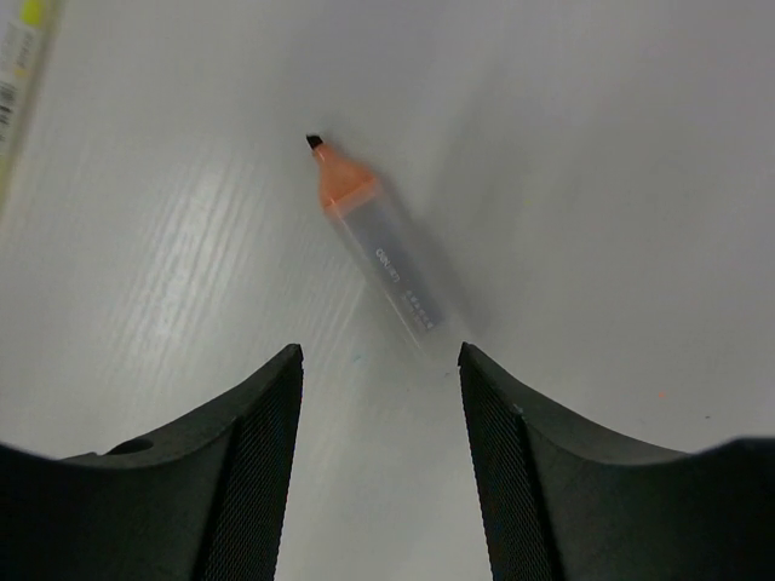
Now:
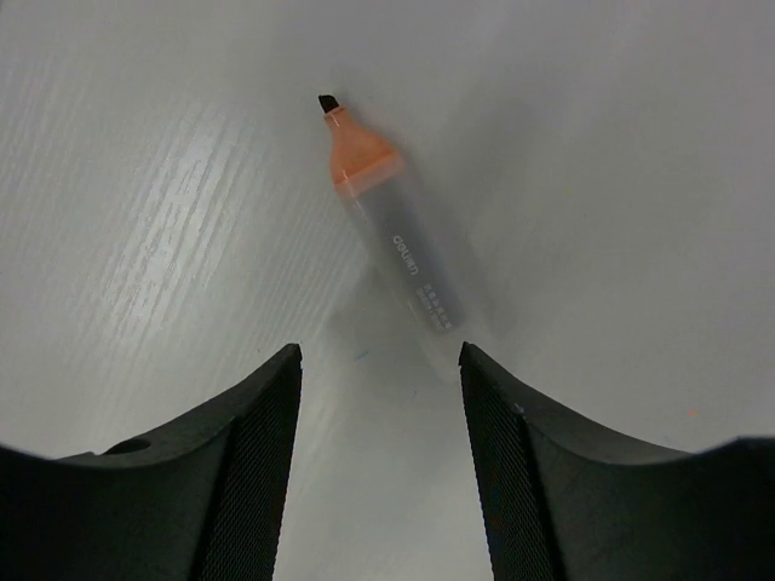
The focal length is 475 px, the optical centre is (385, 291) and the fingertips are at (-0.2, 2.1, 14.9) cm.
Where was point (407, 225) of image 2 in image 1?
[388, 240]
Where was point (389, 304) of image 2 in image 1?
[378, 309]
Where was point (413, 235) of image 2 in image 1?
[394, 248]
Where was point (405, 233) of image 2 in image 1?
[386, 246]
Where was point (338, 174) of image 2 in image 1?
[326, 200]
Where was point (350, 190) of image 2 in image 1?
[337, 212]
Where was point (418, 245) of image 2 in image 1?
[399, 256]
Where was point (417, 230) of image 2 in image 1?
[397, 243]
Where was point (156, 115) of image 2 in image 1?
[171, 160]
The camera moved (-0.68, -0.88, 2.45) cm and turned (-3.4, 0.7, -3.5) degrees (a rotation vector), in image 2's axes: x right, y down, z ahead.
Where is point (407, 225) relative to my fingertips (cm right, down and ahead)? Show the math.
In image 1: (388, 240)
Lens distortion: small
Corrected for the turn = (388, 240) rotated by (3.4, -0.7, 3.5) degrees = (386, 211)
Parallax in x = 386 − 407 = -21 px
Pixels from centre = 386 − 385 = 1 px
Depth = (focal length × move right − pixels from centre × move ahead) ÷ parallax = (475 × (-0.68) − 1 × 2.45) ÷ (-21) = (-323 − 2.45) ÷ (-21) = -325.45 ÷ (-21) = 15.5 cm
Right of the camera = (x − centre x) × depth ÷ focal length = (407 − 385) × 15.5 ÷ 475 = 0.7 cm
Down from the camera = (y − centre y) × depth ÷ focal length = (225 − 291) × 15.5 ÷ 475 = -2.2 cm
From the fingertips = (right, down, depth) − fingertips = (0.7, -2.2, 15.5) − (-0.2, 2.1, 14.9) = (0.9, -4.3, 0.6) cm
Would the fingertips close on that exact spot? no
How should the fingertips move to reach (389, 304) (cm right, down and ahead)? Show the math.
In image 1: (378, 309)
Lens distortion: small
Corrected for the turn = (378, 309) rotated by (3.4, -0.7, 3.5) degrees = (372, 280)
Parallax in y = 280 − 304 = -24 px
Pixels from centre = 280 − 291 = -11 px
Depth = (focal length × move down − pixels from centre × move ahead) ÷ parallax = (475 × (-0.88) − (-11) × 2.45) ÷ (-24) = (-418 − (-26.95)) ÷ (-24) = -391.05 ÷ (-24) = 16.3 cm
Right of the camera = (x − centre x) × depth ÷ focal length = (389 − 385) × 16.3 ÷ 475 = 0.1 cm
Down from the camera = (y − centre y) × depth ÷ focal length = (304 − 291) × 16.3 ÷ 475 = 0.4 cm
From the fingertips = (right, down, depth) − fingertips = (0.1, 0.4, 16.3) − (-0.2, 2.1, 14.9) = (0.3, -1.7, 1.4) cm
Would the fingertips close on that exact spot? no
